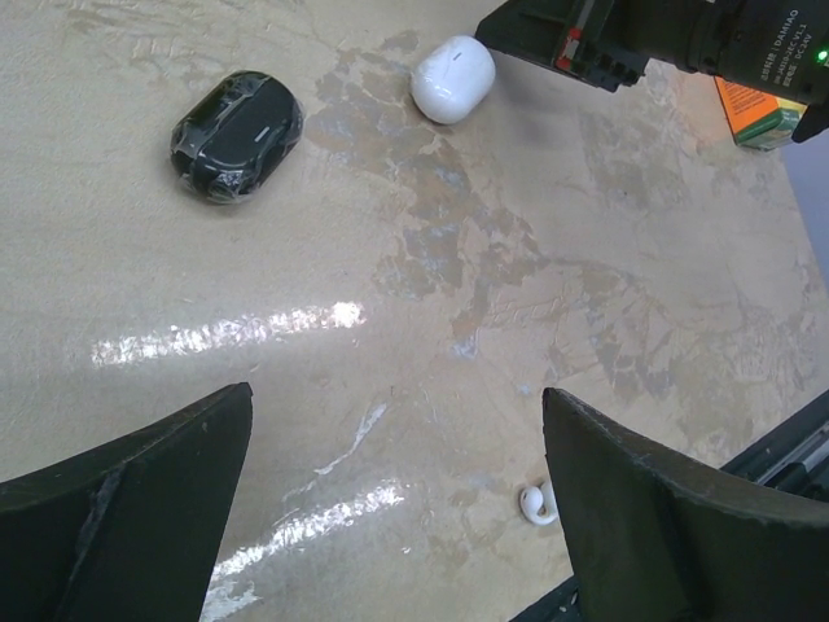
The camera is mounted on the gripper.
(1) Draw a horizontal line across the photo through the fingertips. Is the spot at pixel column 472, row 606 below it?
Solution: yes
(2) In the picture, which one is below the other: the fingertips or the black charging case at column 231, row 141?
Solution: the fingertips
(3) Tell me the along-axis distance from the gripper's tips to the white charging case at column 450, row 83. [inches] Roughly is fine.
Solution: 8 in
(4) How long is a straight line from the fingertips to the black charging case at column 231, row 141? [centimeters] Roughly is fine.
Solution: 13 cm
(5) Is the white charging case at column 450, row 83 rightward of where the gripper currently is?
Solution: yes
